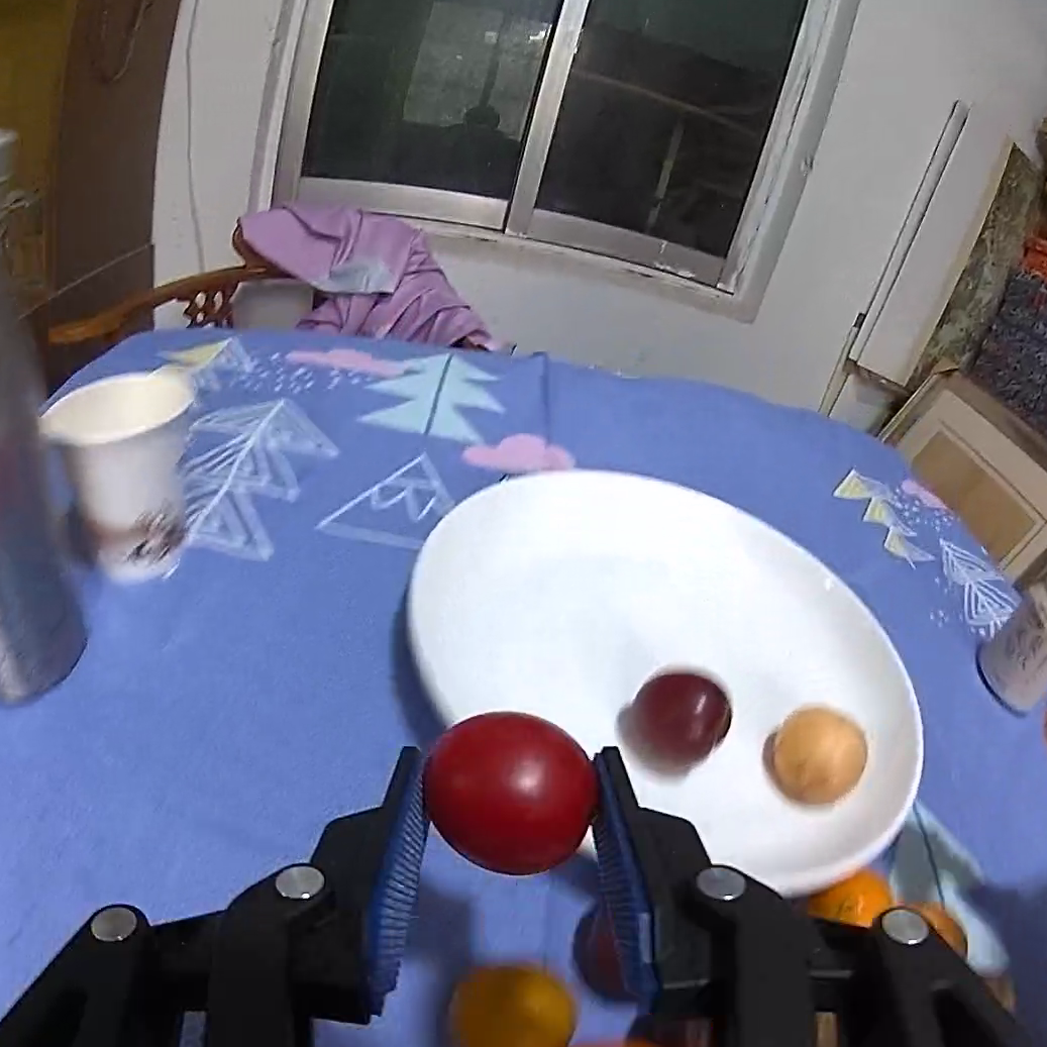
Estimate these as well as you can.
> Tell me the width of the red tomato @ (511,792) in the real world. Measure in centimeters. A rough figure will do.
3 centimeters
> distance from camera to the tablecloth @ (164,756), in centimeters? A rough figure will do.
21 centimeters
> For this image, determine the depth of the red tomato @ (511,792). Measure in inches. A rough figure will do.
4 inches
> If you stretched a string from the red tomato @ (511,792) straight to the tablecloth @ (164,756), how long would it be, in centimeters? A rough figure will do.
17 centimeters
